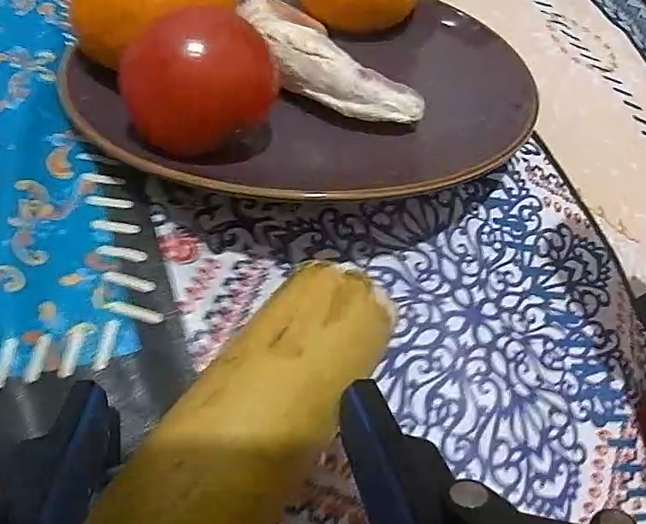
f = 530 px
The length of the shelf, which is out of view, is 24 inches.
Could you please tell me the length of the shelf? 24 inches.
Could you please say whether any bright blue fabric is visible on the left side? Yes, there is.
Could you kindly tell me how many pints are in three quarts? There are six pints in three quarts.
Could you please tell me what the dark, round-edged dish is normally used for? Holding or serving food.
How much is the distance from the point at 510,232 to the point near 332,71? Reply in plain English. Somewhere around 9cm.
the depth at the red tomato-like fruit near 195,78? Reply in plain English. The red tomato-like fruit near 195,78 sits about 14cm away.
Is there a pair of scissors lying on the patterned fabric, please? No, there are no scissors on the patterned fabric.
